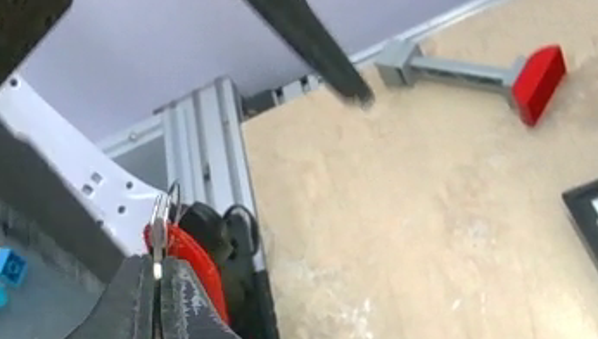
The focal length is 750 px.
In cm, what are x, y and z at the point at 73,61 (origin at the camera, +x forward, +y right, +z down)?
(81.4, -25.3, -12.2)

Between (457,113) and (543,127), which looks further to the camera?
(457,113)

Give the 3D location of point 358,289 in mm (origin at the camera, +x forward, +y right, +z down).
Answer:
(634, 46, 99)

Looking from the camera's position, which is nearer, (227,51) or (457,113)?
(457,113)

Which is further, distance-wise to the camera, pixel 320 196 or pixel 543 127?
pixel 320 196

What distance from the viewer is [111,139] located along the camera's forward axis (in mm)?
883

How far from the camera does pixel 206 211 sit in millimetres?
569

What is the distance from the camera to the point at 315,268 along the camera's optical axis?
663mm

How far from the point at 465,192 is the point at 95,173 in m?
0.309

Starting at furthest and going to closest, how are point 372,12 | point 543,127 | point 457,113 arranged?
point 372,12
point 457,113
point 543,127

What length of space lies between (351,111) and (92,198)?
32.9 centimetres

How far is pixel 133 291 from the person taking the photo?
118mm

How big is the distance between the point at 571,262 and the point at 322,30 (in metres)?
0.473

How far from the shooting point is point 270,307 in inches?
25.67

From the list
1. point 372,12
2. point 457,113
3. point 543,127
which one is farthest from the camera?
point 372,12

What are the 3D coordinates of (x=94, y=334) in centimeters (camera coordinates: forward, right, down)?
(9.8, -2.8, 2.2)

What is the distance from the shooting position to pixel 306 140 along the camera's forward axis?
75.7 cm

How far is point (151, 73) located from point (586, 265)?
490mm

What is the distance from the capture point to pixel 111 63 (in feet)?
2.702

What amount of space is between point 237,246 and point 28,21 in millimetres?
498

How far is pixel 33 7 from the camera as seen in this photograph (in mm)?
184

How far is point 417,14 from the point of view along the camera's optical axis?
83.0 cm
